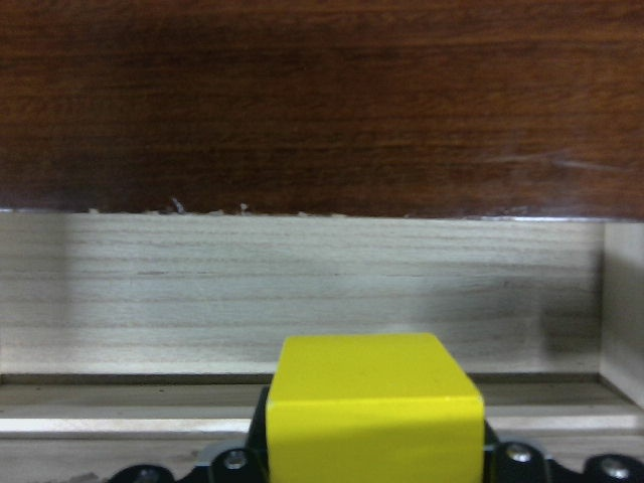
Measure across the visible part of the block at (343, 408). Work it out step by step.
Real size: about 5.3 cm
Edges: (267, 408), (483, 408)
Size in the image = 483 - 267 = 216 px
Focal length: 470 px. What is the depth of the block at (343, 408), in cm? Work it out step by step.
Depth = focal length * real size / size in the image = 470 * 5.3 / 216 = 11.5 cm
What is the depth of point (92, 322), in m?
0.240
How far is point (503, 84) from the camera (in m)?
0.148
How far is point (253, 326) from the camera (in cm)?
24.1
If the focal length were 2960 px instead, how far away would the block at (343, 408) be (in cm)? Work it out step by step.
Depth = focal length * real size / size in the image = 2960 * 5.3 / 216 = 72.6 cm
